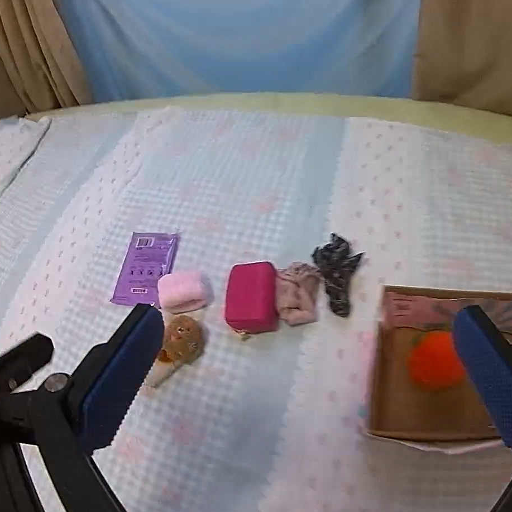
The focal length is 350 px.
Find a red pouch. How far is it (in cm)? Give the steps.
Pixel: (250, 304)
Edges: (225, 299), (275, 296)
Span in pixels = √((275 − 225)² + (299 − 296)²) = 50 px
True span ≈ 6.8 cm
Distance = focal length × true span ÷ span in pixels = 350 × 6.8 ÷ 50 = 47.6 cm
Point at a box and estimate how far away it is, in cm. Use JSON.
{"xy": [449, 420], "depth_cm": 33.5}
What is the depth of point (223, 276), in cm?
50.8
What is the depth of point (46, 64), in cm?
86.2
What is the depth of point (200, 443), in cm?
34.1
